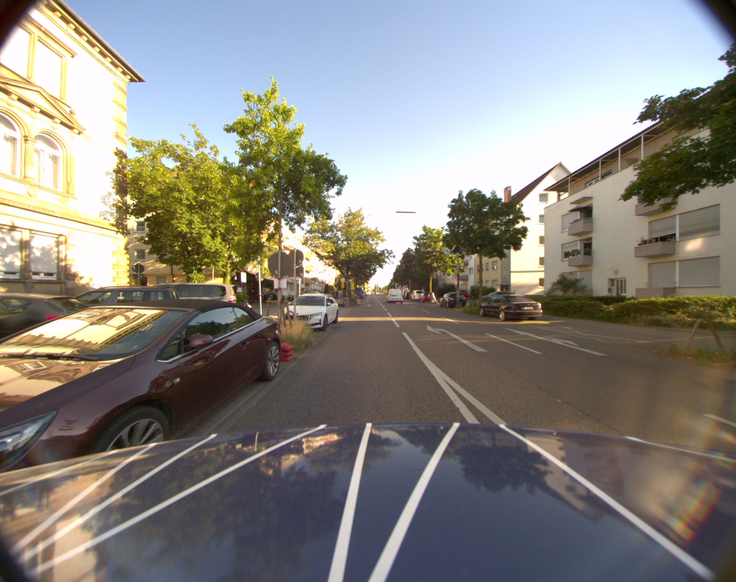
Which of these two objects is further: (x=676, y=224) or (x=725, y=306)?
(x=676, y=224)

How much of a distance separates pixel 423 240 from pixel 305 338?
93.9 feet

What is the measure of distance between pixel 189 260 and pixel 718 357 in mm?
20920

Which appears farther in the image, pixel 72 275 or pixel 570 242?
pixel 570 242

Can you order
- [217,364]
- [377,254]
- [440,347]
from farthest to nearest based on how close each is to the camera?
[377,254]
[440,347]
[217,364]

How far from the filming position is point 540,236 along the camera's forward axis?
33.4 m

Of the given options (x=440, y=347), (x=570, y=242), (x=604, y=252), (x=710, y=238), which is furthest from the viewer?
(x=570, y=242)

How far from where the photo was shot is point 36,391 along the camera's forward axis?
5.98 feet

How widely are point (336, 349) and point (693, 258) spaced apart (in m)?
21.4

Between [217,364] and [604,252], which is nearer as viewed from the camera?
[217,364]

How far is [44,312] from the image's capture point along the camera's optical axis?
6171 mm

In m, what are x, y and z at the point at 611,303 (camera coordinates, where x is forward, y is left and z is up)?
(18.52, -17.35, -0.66)

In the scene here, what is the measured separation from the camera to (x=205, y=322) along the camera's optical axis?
3136 millimetres

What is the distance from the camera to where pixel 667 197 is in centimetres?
629

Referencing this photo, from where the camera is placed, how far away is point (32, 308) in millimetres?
6076

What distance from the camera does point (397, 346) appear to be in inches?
306

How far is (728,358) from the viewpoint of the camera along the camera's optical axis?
6037mm

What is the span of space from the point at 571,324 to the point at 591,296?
27.6 ft

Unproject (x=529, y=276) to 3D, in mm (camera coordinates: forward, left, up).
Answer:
(33443, -20781, 2304)

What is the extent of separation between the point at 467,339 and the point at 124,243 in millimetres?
17132

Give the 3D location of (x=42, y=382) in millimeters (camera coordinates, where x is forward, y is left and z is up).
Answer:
(1957, 2474, -672)

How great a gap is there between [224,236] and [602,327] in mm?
20092

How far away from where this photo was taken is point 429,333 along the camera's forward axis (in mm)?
9901
